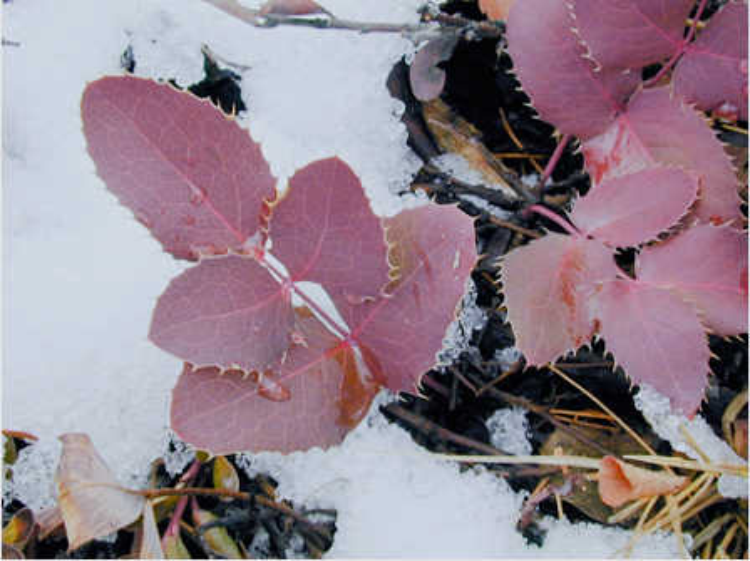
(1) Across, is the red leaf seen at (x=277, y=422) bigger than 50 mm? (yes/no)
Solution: No
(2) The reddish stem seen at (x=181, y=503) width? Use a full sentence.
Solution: In reality, the reddish stem seen at (x=181, y=503) is 2 mm wide.
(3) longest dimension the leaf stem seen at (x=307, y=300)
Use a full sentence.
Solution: At full length, the leaf stem seen at (x=307, y=300) measures close to 21 mm.
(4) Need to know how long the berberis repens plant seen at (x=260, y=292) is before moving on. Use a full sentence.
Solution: From one end to the other, the berberis repens plant seen at (x=260, y=292) is roughly 74 mm.
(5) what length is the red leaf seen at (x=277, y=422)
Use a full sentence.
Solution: Lengthwise, the red leaf seen at (x=277, y=422) comes in at around 36 mm.
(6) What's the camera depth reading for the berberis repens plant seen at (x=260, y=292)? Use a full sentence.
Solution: From the viewpoint of this photo, the berberis repens plant seen at (x=260, y=292) is 190 mm away.
